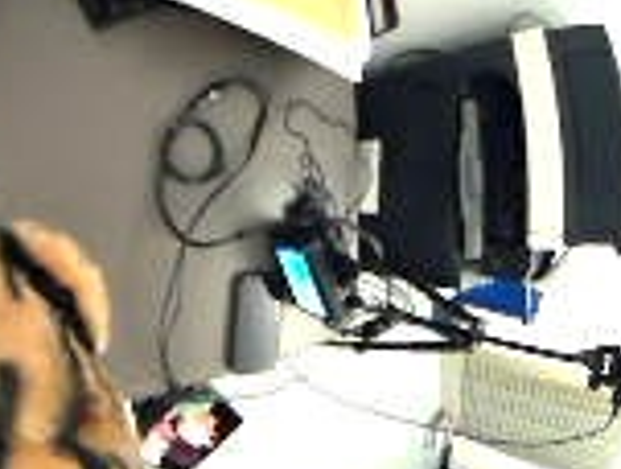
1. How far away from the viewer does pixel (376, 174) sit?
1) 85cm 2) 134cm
1)
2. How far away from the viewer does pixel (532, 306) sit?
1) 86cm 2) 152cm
2)
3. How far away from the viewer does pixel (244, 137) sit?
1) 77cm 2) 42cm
2)
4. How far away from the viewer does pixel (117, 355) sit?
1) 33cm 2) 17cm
1)
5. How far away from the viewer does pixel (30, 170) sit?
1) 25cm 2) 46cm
1)
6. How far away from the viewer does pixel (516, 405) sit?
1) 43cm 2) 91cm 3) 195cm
3)
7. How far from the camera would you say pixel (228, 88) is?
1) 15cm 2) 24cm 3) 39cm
3)
